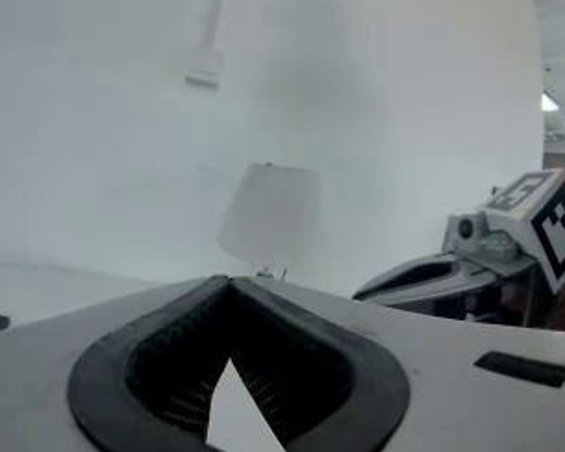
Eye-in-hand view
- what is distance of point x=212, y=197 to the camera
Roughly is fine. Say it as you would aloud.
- Seventy-one centimetres
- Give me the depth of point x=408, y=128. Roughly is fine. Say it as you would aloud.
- Ninety-two centimetres
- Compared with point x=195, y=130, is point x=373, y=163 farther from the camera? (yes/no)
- Yes
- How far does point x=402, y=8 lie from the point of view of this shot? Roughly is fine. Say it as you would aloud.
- Eighty-one centimetres
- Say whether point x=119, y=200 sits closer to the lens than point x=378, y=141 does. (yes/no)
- Yes
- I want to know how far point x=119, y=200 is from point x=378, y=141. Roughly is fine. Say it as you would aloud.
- Seventy-eight centimetres
